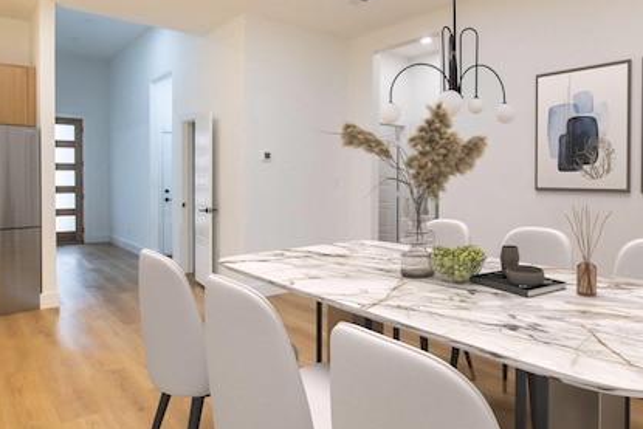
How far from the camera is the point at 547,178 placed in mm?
3465

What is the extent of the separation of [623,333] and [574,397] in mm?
212

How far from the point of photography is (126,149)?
827 cm

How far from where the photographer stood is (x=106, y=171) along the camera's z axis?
907 centimetres

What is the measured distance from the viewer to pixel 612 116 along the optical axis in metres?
3.04

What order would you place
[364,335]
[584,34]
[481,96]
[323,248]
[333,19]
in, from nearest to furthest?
[364,335] < [323,248] < [584,34] < [481,96] < [333,19]

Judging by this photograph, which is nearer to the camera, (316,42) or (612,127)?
(612,127)

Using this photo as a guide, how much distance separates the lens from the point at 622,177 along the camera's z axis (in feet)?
9.91

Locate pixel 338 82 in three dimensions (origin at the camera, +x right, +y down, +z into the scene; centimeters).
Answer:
(21, -152, 543)

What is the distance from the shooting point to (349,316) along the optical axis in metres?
2.35

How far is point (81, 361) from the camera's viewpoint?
3.40 m

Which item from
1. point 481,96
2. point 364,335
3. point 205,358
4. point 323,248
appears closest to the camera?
point 364,335

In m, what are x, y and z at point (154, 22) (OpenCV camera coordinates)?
(-1.69, -1.98, 5.02)

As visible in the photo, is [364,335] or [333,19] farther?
[333,19]

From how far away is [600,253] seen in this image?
3165 millimetres

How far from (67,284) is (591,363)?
19.3 ft

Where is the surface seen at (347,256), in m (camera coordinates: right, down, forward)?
(0.14, 0.21, 2.43)

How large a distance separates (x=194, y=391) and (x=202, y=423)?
89cm

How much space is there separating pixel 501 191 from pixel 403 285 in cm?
241

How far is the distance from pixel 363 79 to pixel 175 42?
8.49 ft

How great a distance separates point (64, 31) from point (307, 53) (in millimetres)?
4080

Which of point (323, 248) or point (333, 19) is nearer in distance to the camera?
point (323, 248)

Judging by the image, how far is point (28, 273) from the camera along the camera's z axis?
15.3ft
